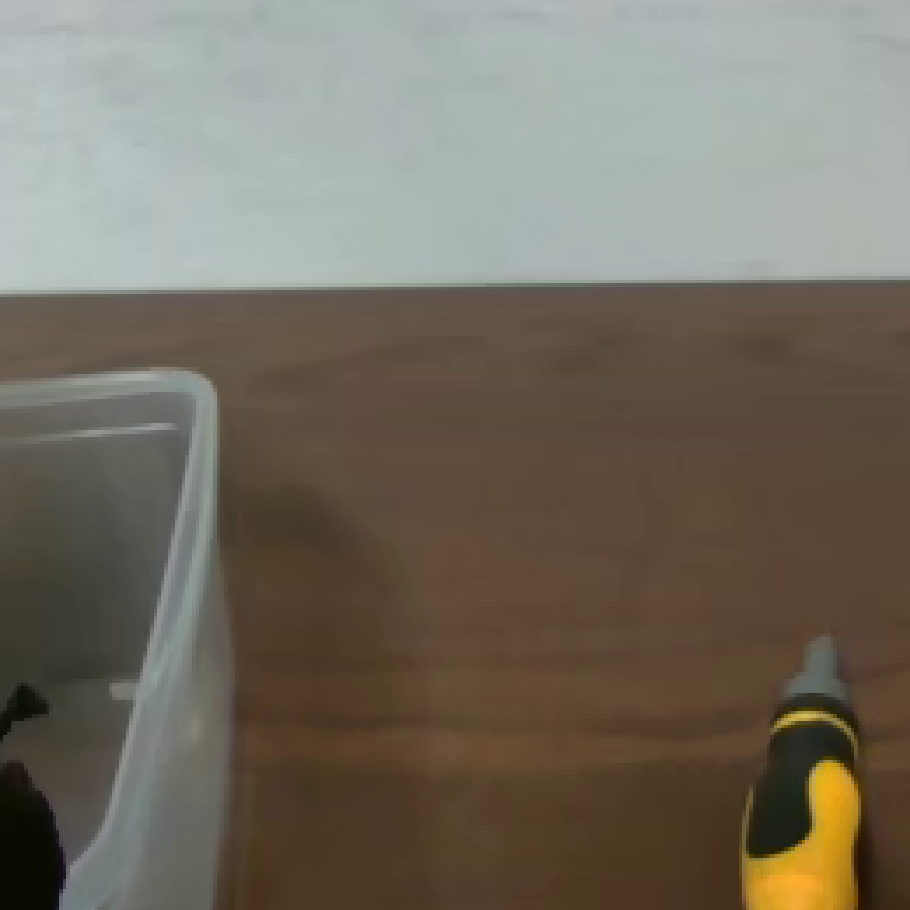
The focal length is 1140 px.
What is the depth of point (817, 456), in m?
0.466
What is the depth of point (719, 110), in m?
0.565
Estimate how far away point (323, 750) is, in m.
0.331
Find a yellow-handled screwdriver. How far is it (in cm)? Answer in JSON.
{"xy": [803, 803], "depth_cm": 27.3}
